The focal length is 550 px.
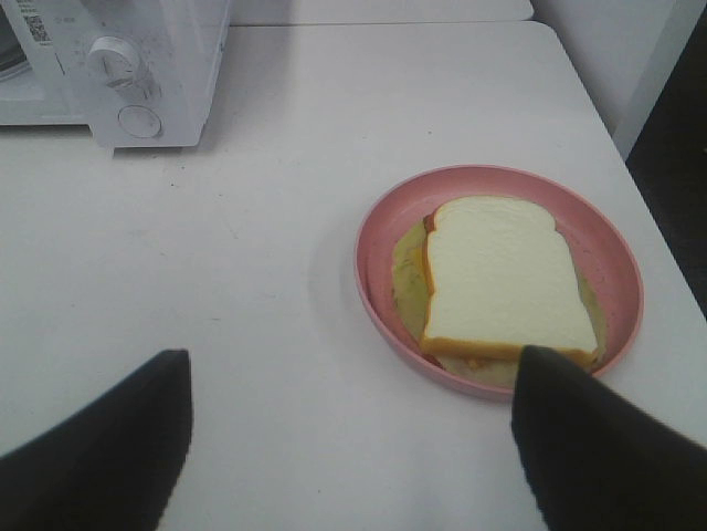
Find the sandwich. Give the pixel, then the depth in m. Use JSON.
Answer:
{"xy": [502, 282], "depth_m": 0.370}

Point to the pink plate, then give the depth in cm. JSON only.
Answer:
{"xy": [381, 227], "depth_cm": 44.5}

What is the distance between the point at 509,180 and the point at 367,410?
0.753ft

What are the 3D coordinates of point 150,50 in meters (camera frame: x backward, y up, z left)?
(-0.438, 0.152, 0.159)

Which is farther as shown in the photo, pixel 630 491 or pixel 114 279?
pixel 114 279

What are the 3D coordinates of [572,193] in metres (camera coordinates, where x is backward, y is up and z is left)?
(-0.449, 0.041, -0.178)

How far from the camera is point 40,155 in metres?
0.529

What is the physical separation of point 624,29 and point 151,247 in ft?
1.603

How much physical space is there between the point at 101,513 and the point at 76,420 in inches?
0.59

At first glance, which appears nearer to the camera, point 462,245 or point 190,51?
point 462,245

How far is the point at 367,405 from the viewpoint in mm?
364

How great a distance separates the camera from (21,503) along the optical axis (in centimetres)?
6.4

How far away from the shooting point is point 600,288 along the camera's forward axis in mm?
416

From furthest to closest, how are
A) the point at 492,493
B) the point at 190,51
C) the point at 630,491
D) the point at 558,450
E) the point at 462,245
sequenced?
the point at 190,51 → the point at 462,245 → the point at 492,493 → the point at 558,450 → the point at 630,491

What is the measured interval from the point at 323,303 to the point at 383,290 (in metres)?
0.047

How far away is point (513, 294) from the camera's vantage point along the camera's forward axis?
14.35 inches

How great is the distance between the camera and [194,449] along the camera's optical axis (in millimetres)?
348

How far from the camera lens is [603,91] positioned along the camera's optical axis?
0.589 metres

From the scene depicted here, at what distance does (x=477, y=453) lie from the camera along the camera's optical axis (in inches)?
13.52
